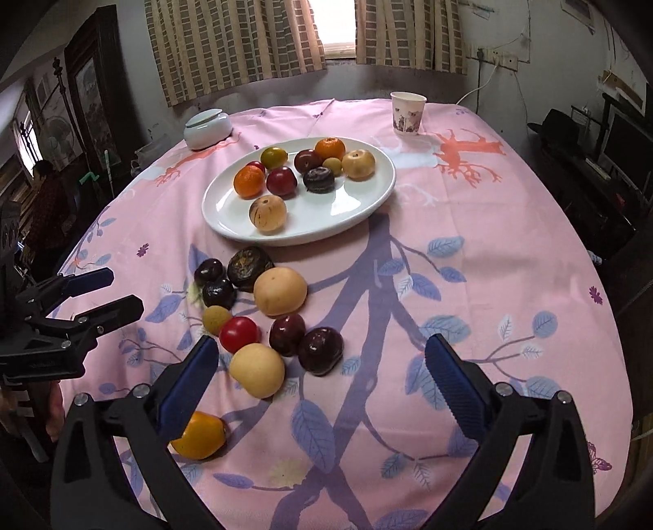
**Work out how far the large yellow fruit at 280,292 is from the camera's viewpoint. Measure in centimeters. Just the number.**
19.8

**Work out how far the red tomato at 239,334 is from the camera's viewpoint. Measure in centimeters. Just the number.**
17.9

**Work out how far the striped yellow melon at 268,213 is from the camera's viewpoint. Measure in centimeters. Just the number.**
25.4

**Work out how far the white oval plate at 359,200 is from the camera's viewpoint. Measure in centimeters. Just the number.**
29.8

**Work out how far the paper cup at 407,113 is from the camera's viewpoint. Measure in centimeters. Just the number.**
39.6

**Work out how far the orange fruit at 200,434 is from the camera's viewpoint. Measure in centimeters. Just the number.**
12.2

